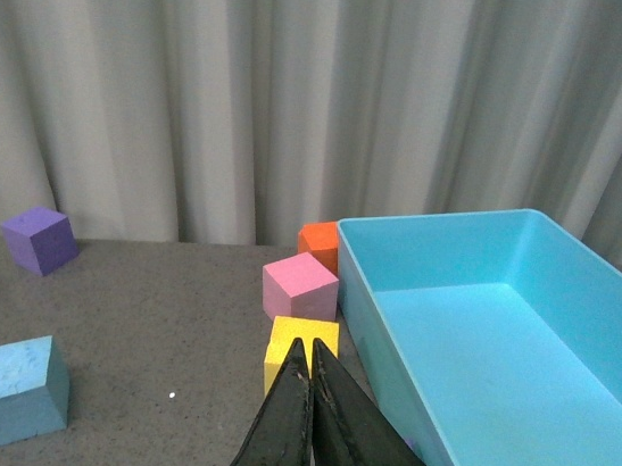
Q1. To grasp the purple cube, what opening width is needed in centimetres? A rough figure will do. Number only.
A1. 8

Q2. Depth estimate for the purple cube, please. I need it in centimetres. A rough figure will do. Number only.
A2. 55

Q3. How far away does the light blue bin sit from the point where this was shot in centimetres? A rough figure will do. Number only.
A3. 50

Q4. Determine the distance from the light blue bin near 483,316 to the purple cube near 39,236. I need it in centimetres. A rough figure will do. Number only.
A4. 53

